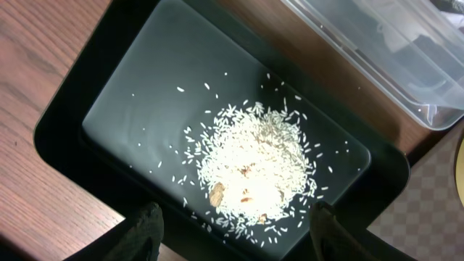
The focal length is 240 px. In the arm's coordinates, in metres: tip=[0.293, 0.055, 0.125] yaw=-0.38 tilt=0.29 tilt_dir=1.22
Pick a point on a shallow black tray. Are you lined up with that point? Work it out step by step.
Shallow black tray: pixel (94, 170)
Going straight down, the gripper lands at: (234, 144)
Offset right in the image ~ -0.131 m
Offset up in the image ~ -0.024 m
Image right, in the arm's axes = (cos(yaw), sin(yaw)) = (cos(-0.38), sin(-0.38)) = (0.929, -0.371)
Image up, in the arm's axes = (-sin(yaw), cos(yaw)) = (0.371, 0.929)
Move = offset right * image right + offset up * image up = -0.131 * (0.929, -0.371) + (-0.024) * (0.371, 0.929) = (-0.131, 0.026) m
Goal = tip + move = (0.293, 0.055) + (-0.131, 0.026) = (0.162, 0.081) m
Length of the move = sqrt((-0.131)**2 + 0.026**2) = 0.134 m
Lined up (within 0.02 m)? 0.134 >= 0.02, so no
